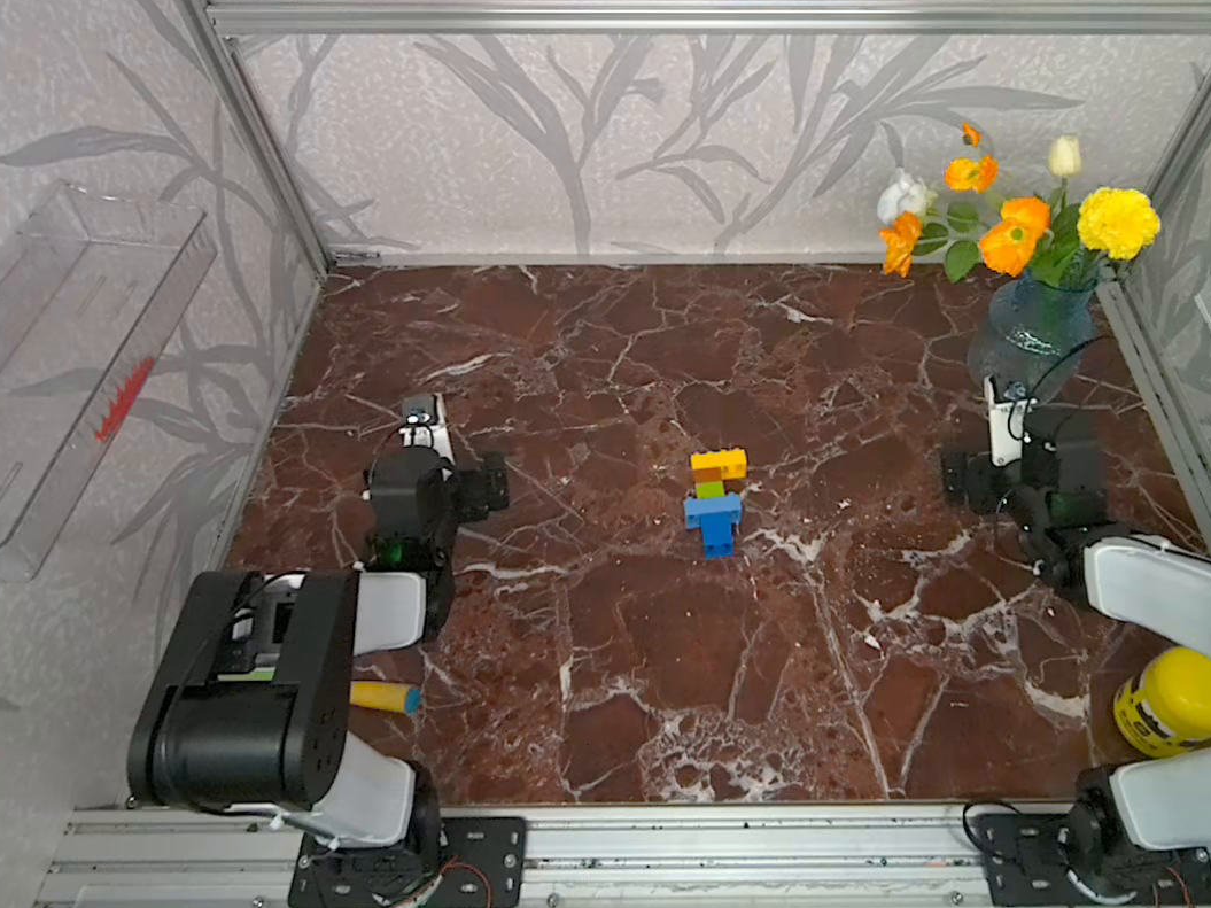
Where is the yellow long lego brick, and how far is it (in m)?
(729, 464), 0.994 m
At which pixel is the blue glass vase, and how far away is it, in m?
(1030, 336), 0.994 m
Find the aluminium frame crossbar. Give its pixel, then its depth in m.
(1026, 15), 0.980 m
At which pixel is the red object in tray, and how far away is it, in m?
(134, 382), 0.701 m
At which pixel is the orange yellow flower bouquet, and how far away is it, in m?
(1061, 240), 0.889 m
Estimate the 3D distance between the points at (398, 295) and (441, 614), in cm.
59.3
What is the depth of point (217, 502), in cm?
102.1
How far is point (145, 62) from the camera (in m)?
0.89
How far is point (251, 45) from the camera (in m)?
1.00
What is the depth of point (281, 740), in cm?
44.3
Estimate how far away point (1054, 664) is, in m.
0.87
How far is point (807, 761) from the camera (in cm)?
80.7
